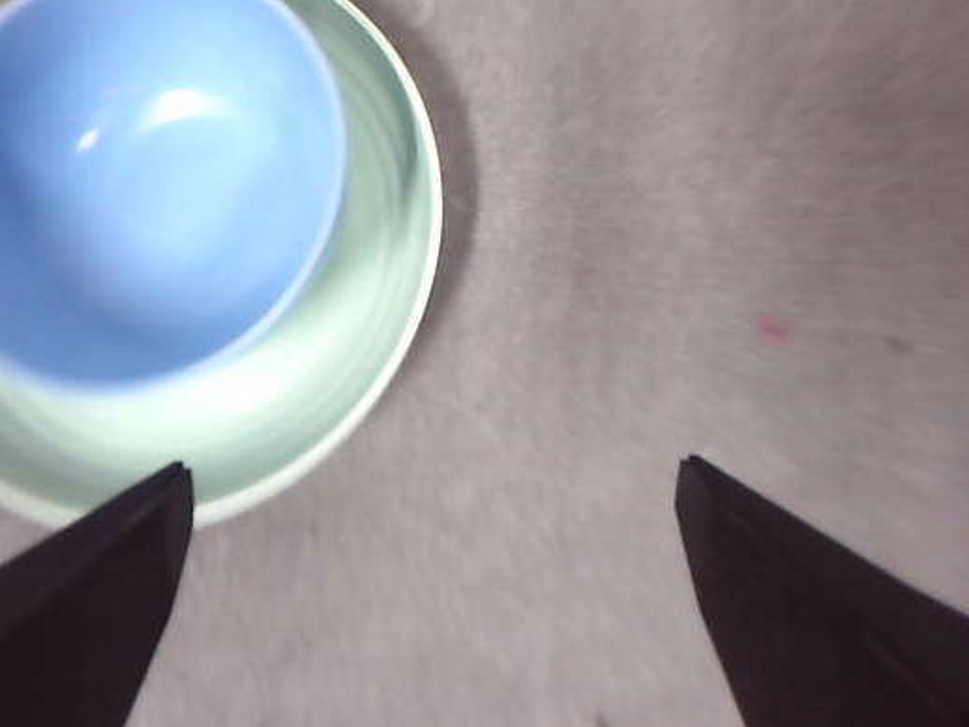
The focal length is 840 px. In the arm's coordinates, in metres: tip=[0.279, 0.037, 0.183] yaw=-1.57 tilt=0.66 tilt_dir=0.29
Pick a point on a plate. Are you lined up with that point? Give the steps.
Plate: pixel (381, 248)
Spot straight below the gripper: (538, 499)
Offset right in the image ≈ -0.051 m
Offset up in the image ≈ 0.083 m
Image right, in the arm's axes = (cos(yaw), sin(yaw)) = (cos(-1.57), sin(-1.57)) = (0.001, -1.000)
Image up, in the arm's axes = (-sin(yaw), cos(yaw)) = (1.000, 0.001)
Move = offset right × image right + offset up × image up = -0.051 × (0.001, -1.000) + 0.083 × (1.000, 0.001) = (0.083, 0.051) m
Target = tip + move = (0.279, 0.037) + (0.083, 0.051) = (0.362, 0.088) m
Length of the move = √(0.083² + 0.051²) = 0.097 m
Lined up (within 0.02 m)? 0.097 ≥ 0.02, so no
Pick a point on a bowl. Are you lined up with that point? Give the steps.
Bowl: pixel (130, 165)
Spot straight below the gripper: (538, 499)
Offset right in the image ≈ -0.146 m
Offset up in the image ≈ 0.118 m
Image right, in the arm's axes = (cos(yaw), sin(yaw)) = (cos(-1.57), sin(-1.57)) = (0.001, -1.000)
Image up, in the arm's axes = (-sin(yaw), cos(yaw)) = (1.000, 0.001)
Move = offset right × image right + offset up × image up = -0.146 × (0.001, -1.000) + 0.118 × (1.000, 0.001) = (0.118, 0.146) m
Target = tip + move = (0.279, 0.037) + (0.118, 0.146) = (0.397, 0.183) m
Length of the move = √(0.118² + 0.146²) = 0.188 m
Lined up (within 0.02 m)? 0.188 ≥ 0.02, so no
